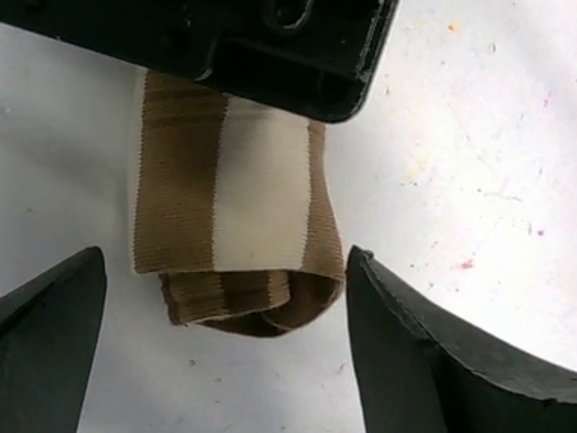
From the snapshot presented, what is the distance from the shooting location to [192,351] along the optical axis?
19.7 cm

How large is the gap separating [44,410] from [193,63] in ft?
0.229

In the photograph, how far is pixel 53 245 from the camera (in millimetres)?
173

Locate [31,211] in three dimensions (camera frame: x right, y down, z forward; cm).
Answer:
(-7.5, -0.1, 16.8)

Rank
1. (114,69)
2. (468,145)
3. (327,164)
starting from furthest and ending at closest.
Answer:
(468,145)
(327,164)
(114,69)

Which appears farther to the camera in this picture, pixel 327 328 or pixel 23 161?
pixel 327 328

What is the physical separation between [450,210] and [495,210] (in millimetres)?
24

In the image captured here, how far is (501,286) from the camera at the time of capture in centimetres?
25.7

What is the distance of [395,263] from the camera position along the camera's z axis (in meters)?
0.230

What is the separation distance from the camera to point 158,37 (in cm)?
7.5

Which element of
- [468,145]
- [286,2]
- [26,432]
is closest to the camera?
[286,2]

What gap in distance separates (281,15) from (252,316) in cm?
11.5

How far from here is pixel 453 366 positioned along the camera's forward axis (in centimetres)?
8.1

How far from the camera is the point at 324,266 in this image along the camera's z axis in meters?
0.151

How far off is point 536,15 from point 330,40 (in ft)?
0.677

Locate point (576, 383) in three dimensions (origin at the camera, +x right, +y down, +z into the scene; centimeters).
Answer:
(3.4, 2.0, 7.5)

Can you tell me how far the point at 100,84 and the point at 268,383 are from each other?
4.57 inches

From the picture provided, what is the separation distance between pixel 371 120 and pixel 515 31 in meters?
0.077

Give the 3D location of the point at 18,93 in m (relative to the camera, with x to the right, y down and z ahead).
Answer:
(-0.076, -0.035, 0.162)

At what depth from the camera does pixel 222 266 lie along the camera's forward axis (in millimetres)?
143

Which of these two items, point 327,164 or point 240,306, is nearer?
point 240,306

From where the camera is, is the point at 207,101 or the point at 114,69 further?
the point at 114,69

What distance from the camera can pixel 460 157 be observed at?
0.238 metres
